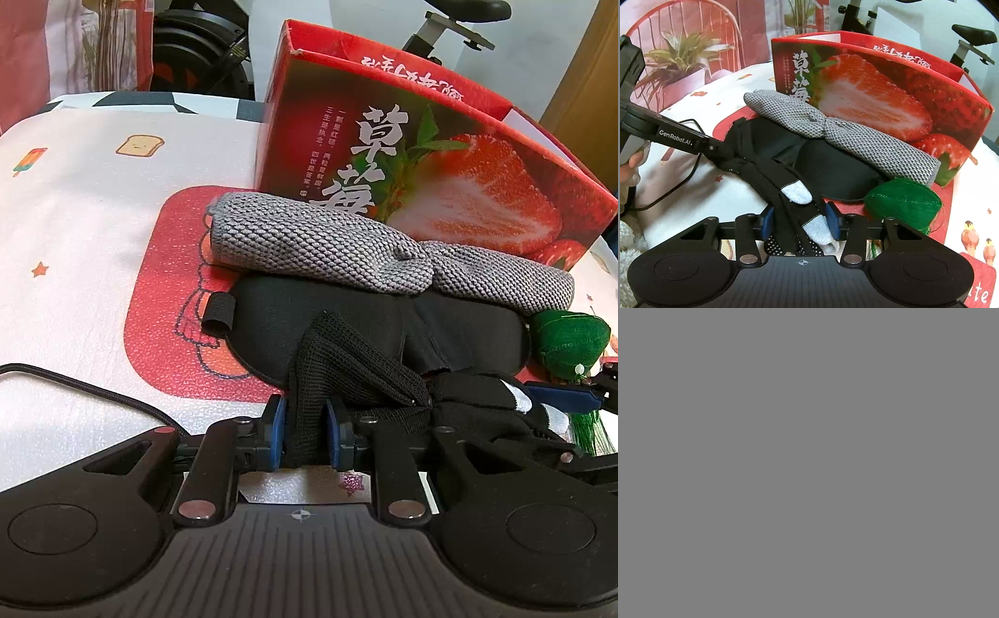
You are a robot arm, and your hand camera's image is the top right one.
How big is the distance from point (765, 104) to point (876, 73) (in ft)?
0.535

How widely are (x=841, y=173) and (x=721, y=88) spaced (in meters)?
0.410

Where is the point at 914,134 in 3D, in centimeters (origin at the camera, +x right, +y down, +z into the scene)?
(12.9, -3.5, 17.2)

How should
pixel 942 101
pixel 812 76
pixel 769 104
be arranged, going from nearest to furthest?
1. pixel 942 101
2. pixel 812 76
3. pixel 769 104

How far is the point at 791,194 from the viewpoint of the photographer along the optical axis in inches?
6.13

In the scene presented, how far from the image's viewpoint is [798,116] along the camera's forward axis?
24.0 centimetres

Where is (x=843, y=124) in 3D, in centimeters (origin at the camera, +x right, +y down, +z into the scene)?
(5.3, -5.3, 21.8)

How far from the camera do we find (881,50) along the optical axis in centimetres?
29.9

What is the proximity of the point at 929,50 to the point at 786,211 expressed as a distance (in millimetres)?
1176

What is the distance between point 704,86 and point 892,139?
515 mm

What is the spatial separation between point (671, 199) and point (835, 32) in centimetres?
44.9

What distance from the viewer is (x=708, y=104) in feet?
1.158

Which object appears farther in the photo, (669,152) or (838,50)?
(669,152)

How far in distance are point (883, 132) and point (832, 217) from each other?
139 mm

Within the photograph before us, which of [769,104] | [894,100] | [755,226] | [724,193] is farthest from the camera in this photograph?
[769,104]

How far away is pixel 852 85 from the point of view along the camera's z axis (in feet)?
0.623

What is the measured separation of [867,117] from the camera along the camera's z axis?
204mm

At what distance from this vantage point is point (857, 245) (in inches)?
2.71

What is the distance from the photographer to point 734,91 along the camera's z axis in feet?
1.255

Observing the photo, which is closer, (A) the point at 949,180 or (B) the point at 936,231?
(B) the point at 936,231

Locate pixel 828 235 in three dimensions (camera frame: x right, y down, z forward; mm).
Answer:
(21, 57, 133)

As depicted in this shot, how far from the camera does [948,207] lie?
158 millimetres

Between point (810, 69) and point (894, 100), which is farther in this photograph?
point (810, 69)
